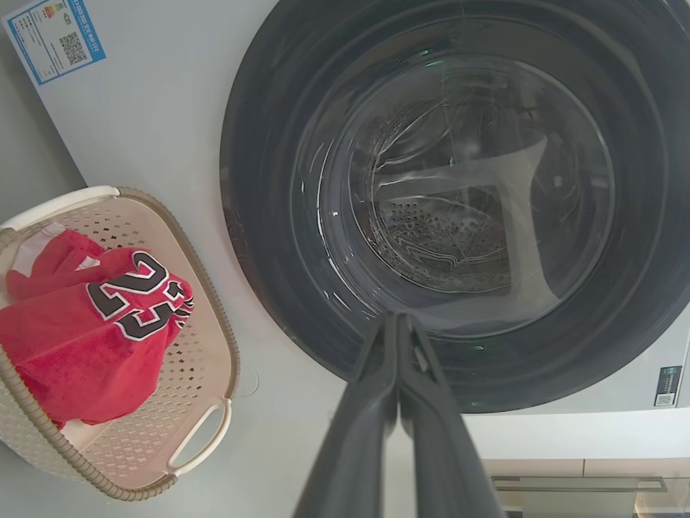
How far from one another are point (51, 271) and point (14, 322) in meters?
0.04

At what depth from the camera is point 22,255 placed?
12.84 inches

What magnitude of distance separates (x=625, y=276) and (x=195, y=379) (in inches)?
17.50

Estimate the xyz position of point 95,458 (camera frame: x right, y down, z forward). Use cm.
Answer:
(-23.9, 19.2, 39.2)

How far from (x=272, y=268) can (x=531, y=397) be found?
0.915ft

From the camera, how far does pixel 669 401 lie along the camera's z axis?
1.177 ft

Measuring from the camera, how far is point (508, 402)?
35.8 cm

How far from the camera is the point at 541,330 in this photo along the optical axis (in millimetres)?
345

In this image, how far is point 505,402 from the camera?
359mm

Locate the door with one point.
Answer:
[479,194]

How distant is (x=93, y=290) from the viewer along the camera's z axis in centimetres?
29.1

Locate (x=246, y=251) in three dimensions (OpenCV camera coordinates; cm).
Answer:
(-9.2, -0.7, 38.1)

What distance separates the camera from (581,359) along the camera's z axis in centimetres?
33.2

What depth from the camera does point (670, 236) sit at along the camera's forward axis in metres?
0.28

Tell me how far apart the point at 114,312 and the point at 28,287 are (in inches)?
3.11

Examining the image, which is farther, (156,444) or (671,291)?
(156,444)
